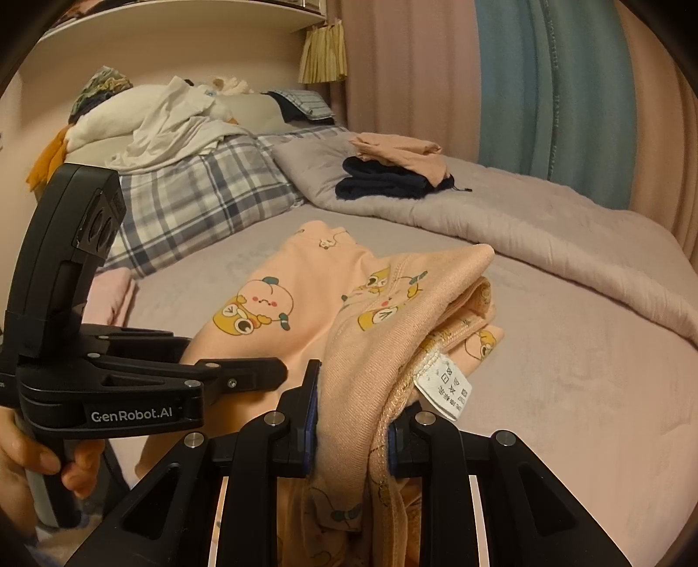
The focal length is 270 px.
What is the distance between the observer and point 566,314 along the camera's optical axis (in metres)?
0.343

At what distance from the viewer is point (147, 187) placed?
0.485 m

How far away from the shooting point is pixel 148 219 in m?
0.482

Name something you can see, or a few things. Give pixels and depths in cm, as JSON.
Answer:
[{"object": "plaid pillow", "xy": [188, 210], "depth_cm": 55.1}, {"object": "white care label", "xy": [445, 388], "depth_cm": 10.1}]

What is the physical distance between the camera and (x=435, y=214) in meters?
0.580

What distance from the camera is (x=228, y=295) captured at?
445mm

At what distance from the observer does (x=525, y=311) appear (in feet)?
1.184

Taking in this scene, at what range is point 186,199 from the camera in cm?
54.8

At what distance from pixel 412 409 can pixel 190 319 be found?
418 mm

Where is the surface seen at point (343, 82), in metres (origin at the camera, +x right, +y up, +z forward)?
(-0.022, 1.201, 1.131)

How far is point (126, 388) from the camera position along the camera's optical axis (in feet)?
0.200

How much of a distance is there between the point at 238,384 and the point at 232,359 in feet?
0.044

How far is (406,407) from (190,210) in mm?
671

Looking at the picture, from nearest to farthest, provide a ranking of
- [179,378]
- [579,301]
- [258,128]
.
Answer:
[179,378]
[579,301]
[258,128]

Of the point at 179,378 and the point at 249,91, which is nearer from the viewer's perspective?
the point at 179,378

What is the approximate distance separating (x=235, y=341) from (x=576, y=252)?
0.589 meters

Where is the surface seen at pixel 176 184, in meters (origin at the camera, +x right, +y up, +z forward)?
(-0.432, 0.290, 0.532)

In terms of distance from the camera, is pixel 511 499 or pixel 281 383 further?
pixel 281 383
